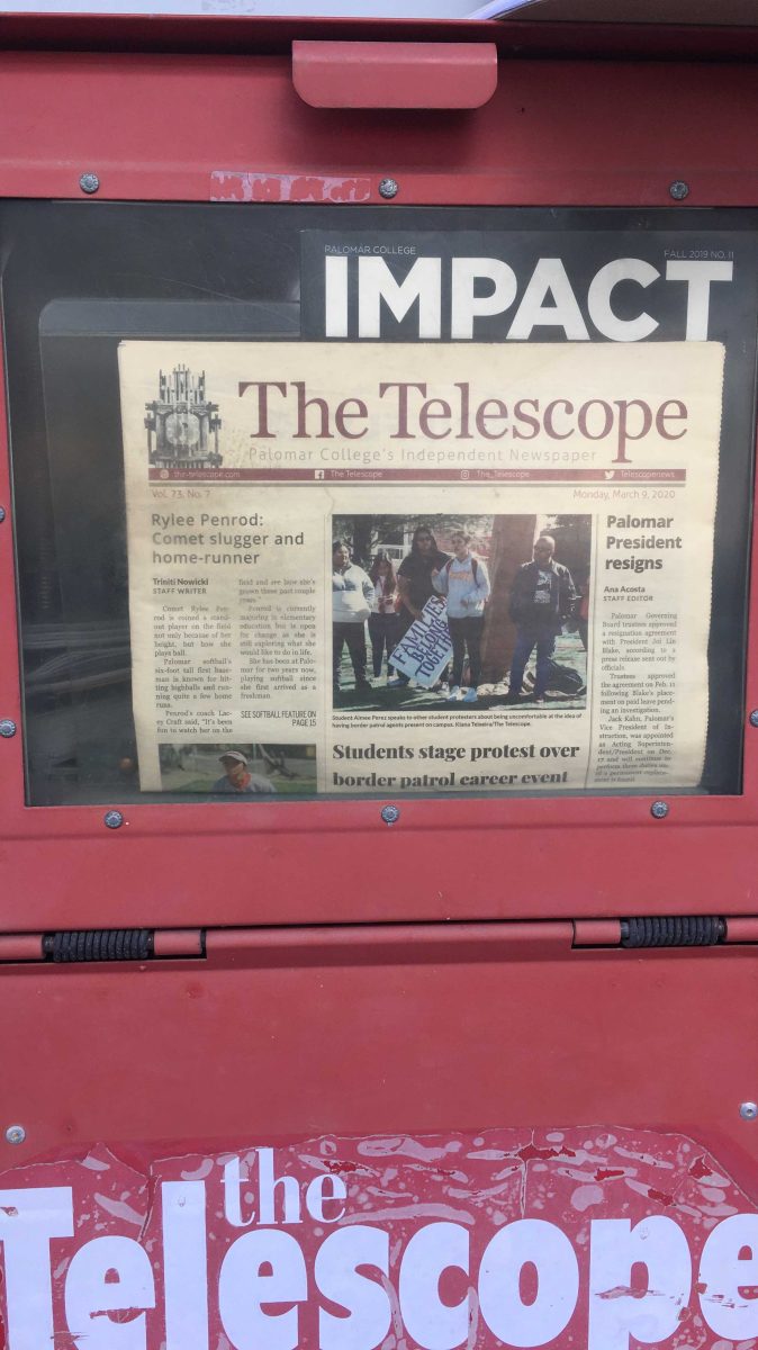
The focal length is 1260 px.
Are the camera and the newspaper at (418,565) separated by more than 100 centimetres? No.
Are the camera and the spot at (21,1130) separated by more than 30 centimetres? Yes.
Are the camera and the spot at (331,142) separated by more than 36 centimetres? Yes.
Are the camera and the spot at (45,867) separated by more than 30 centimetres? Yes.
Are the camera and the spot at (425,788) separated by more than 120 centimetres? No.
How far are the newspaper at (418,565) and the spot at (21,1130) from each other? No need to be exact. My estimate is 35 centimetres.
